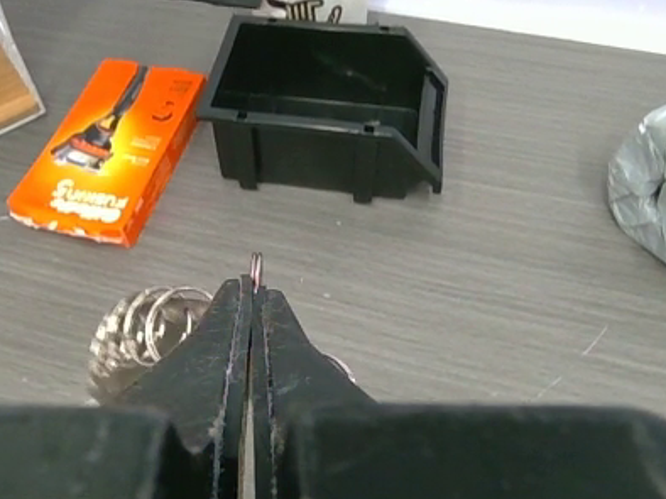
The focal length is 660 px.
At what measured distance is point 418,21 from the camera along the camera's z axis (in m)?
0.65

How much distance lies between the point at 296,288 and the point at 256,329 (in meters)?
0.36

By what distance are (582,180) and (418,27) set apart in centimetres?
22.3

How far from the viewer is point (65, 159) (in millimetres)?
508

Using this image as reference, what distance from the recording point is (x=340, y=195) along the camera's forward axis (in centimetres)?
51.9

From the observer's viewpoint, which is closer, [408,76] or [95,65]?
[408,76]

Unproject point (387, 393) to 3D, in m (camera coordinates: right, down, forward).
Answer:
(0.034, 0.090, 0.428)

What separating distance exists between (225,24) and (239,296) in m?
0.57

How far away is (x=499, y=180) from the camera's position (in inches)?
20.98

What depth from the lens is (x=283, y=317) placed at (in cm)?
12.1

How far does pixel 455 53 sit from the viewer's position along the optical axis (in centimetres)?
62.1

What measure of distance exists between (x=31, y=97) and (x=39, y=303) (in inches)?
8.35

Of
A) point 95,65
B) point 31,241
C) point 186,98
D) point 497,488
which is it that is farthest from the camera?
point 95,65

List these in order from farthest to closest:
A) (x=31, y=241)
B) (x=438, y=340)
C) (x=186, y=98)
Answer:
(x=186, y=98), (x=31, y=241), (x=438, y=340)

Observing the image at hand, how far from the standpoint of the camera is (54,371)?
16.78 inches

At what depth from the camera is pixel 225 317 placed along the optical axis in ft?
0.39

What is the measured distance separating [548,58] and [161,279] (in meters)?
0.40

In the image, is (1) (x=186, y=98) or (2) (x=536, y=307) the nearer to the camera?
(2) (x=536, y=307)

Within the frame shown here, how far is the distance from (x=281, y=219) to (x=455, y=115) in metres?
0.18

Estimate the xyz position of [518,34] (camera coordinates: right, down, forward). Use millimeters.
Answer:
(174, -204, 639)

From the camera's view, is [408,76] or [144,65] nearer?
[408,76]

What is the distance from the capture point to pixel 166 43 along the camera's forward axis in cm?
62.4

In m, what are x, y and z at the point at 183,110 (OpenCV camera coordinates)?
(-0.124, -0.115, 0.536)
